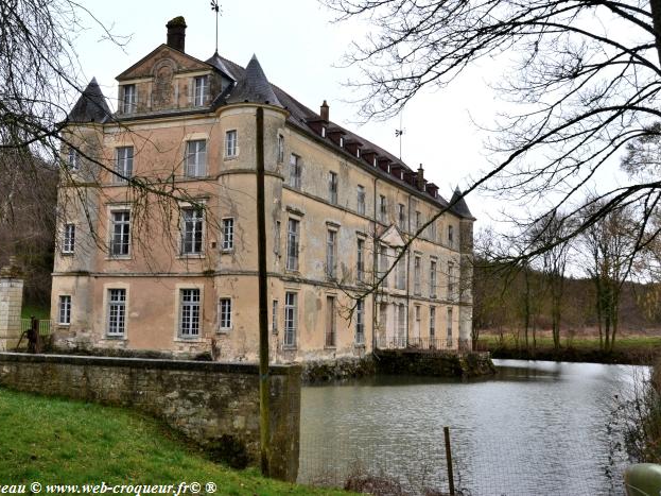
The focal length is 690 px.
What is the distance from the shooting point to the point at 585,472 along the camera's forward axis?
11.1m

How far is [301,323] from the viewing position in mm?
25832

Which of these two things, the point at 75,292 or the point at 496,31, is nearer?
the point at 496,31

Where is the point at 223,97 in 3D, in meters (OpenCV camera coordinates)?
(-3.94, -5.53, 25.45)

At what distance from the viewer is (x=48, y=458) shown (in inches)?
295

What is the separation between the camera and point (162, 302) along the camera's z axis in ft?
81.6

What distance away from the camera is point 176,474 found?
771 cm

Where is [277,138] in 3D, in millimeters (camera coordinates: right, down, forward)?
(-1854, -3816, 24228)

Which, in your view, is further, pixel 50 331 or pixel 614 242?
pixel 50 331

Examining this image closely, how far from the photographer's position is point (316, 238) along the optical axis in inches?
1092

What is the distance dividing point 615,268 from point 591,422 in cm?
1023

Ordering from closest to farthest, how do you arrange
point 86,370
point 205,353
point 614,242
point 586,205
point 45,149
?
point 45,149 < point 586,205 < point 614,242 < point 86,370 < point 205,353

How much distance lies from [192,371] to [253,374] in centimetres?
109

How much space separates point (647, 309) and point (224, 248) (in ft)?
46.1

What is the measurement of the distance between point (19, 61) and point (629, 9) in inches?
214

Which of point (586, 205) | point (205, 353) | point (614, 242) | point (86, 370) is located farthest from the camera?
point (205, 353)

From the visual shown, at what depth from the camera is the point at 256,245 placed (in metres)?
23.0

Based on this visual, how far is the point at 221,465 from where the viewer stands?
32.1 feet

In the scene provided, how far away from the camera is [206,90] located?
25287mm

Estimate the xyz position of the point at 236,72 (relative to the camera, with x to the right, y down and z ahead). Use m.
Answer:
(-3.91, -7.25, 28.72)

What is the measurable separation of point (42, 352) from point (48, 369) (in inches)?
532

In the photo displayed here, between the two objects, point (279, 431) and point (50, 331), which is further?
point (50, 331)

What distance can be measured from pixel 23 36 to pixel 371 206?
28.7 metres
